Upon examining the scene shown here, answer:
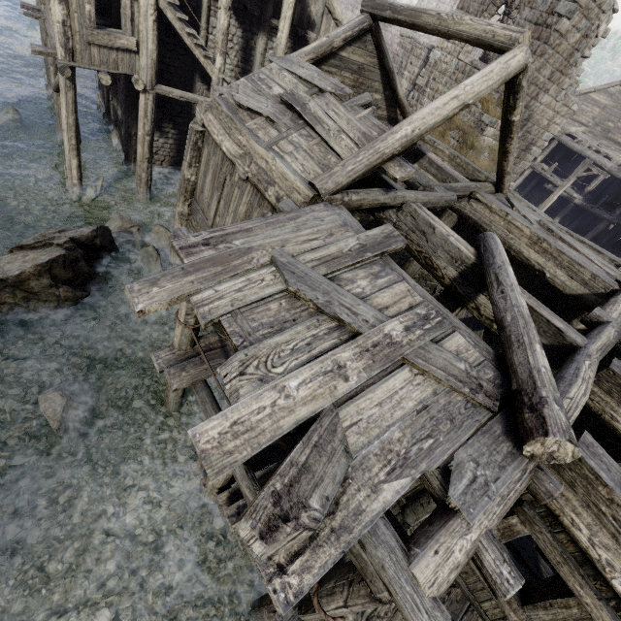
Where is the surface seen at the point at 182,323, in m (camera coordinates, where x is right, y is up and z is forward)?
(-2.26, -0.23, 5.49)

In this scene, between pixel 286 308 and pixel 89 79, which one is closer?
pixel 286 308

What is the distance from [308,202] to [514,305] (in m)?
3.71

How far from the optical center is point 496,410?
3.45m

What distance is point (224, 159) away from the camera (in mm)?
7621

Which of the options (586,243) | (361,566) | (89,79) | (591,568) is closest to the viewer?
(361,566)

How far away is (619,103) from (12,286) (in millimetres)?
35087

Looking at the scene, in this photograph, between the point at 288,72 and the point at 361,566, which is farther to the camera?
the point at 288,72

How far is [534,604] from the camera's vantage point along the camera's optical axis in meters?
4.09

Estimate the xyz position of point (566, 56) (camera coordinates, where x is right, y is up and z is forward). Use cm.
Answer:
(1152, 1143, 1399)

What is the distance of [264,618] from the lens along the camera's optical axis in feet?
16.6

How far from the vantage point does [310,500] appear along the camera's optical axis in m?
2.40

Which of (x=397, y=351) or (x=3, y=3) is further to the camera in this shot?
(x=3, y=3)

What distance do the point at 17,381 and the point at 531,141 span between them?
24.6 m

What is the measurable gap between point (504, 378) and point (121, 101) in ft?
57.0

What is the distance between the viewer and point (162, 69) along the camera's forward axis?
1222 cm

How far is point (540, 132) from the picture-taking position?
17281 millimetres

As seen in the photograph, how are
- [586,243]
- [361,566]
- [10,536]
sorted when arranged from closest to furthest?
1. [361,566]
2. [10,536]
3. [586,243]

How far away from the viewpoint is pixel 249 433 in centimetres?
283

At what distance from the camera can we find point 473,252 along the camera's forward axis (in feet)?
20.4

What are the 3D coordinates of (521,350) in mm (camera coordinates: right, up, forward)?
(2551, -487, 3754)

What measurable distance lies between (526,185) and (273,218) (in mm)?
30087

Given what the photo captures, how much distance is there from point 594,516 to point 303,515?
344 centimetres
